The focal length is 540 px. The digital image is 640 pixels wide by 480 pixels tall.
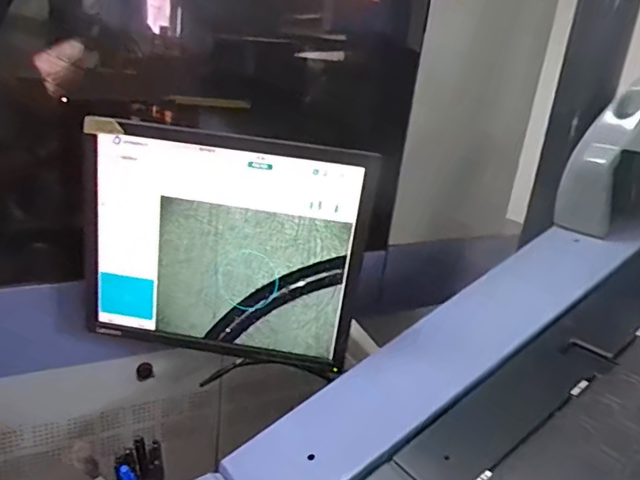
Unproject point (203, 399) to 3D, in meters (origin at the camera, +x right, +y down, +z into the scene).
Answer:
(-0.236, 0.324, 1.076)

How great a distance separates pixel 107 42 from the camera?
1.200 metres

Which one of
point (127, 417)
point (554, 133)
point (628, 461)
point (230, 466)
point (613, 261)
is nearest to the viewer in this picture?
point (628, 461)

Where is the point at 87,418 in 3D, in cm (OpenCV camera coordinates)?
(-42.4, 32.6, 95.3)

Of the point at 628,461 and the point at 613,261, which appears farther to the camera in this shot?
the point at 613,261

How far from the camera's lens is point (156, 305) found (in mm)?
743

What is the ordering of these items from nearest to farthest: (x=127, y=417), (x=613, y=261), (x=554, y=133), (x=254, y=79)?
1. (x=613, y=261)
2. (x=127, y=417)
3. (x=554, y=133)
4. (x=254, y=79)

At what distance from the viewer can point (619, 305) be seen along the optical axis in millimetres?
712

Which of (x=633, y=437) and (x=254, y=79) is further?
(x=254, y=79)

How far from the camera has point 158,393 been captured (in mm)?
1017

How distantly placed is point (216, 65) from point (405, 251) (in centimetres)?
74.5

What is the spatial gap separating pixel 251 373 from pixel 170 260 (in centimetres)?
54.3

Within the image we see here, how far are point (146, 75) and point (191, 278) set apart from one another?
86.1cm

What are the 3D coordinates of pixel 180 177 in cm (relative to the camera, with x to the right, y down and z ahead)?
(-18.8, -8.4, 72.1)

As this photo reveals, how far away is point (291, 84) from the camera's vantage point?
1.435m

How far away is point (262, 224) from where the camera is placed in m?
0.711

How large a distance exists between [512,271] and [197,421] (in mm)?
677

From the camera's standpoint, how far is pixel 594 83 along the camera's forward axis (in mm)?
1105

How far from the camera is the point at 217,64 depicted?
1.470 m

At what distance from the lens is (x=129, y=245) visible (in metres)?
0.742

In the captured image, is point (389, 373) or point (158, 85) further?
point (158, 85)

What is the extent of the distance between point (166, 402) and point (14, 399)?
27.5 cm

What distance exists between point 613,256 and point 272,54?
0.935 metres
